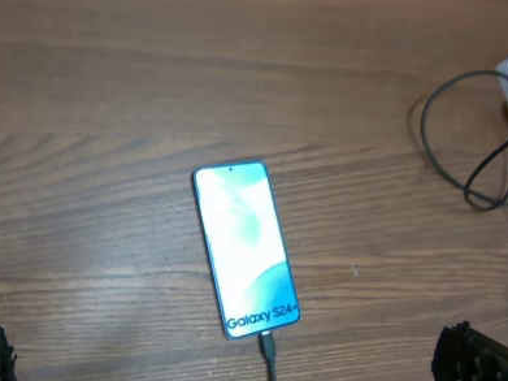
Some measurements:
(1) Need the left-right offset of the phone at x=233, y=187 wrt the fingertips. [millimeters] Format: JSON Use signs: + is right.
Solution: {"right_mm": 17}
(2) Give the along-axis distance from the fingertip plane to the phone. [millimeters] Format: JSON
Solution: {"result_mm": 292}
